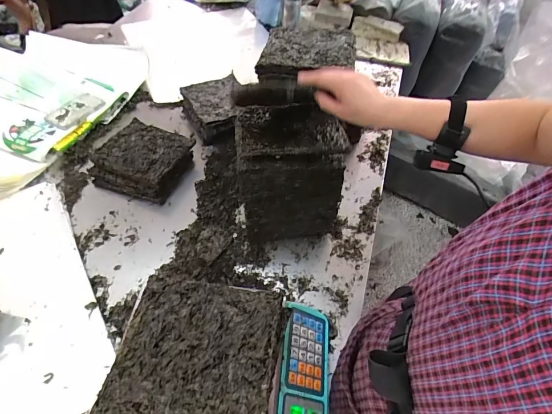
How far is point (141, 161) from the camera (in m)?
0.825
